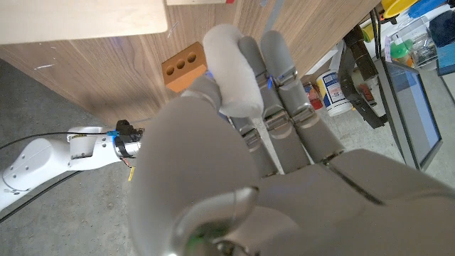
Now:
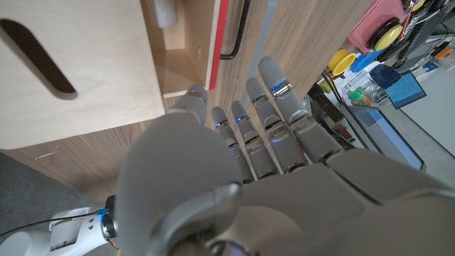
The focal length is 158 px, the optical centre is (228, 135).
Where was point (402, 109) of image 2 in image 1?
[444, 77]
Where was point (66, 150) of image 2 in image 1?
[65, 64]
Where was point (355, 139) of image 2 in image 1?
[377, 103]
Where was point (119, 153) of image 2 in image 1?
[123, 78]
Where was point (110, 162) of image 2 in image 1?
[114, 86]
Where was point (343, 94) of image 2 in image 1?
[385, 46]
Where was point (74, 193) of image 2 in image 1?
[86, 113]
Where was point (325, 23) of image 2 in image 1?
out of view
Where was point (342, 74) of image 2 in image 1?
[395, 17]
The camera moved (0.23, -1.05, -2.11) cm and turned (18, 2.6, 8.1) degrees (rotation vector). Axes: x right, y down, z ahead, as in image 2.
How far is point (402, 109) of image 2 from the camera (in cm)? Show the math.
In image 1: (444, 77)
Lens distortion: small, but non-square pixels can throw off triangulation
Estimated depth ≈ 164.2 cm
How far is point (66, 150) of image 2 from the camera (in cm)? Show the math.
In image 1: (65, 64)
Lens distortion: small, but non-square pixels can throw off triangulation
Estimated depth ≈ 31.8 cm
